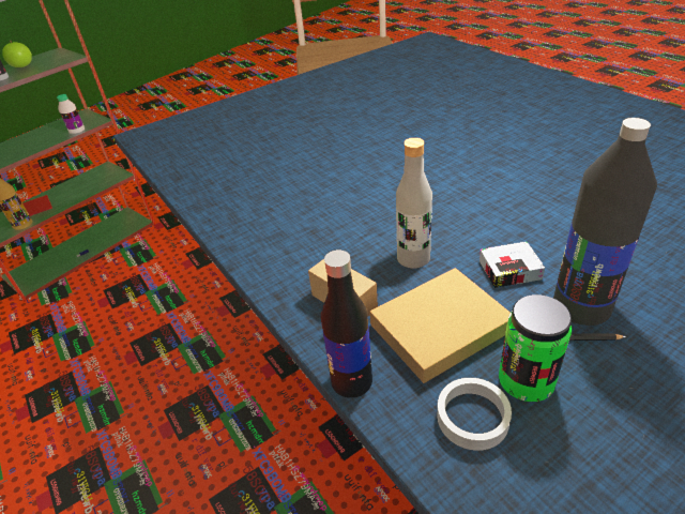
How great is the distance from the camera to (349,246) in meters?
0.985

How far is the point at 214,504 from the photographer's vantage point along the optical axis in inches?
50.07

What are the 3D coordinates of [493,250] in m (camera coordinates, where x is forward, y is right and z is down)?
(0.900, 0.264, -0.012)

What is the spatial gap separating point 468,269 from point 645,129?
37.1 cm

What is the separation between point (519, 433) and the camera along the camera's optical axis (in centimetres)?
66.5

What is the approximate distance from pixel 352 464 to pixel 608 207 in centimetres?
93.9

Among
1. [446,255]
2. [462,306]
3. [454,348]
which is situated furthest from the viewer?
[446,255]

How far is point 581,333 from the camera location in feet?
2.556

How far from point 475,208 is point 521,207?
0.296ft

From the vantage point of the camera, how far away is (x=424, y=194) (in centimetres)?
83.3

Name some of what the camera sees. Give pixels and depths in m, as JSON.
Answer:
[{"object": "bottle", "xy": [413, 209], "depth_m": 0.842}, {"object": "box", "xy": [440, 323], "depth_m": 0.775}]

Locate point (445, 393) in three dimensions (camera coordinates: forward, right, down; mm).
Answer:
(692, 138, 182)

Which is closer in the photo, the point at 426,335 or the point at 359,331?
the point at 359,331

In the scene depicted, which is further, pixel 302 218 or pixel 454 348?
pixel 302 218

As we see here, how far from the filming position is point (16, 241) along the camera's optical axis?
2.207 meters

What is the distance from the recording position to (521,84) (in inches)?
58.46

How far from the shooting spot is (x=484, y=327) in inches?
30.05

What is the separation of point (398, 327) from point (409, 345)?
38 millimetres
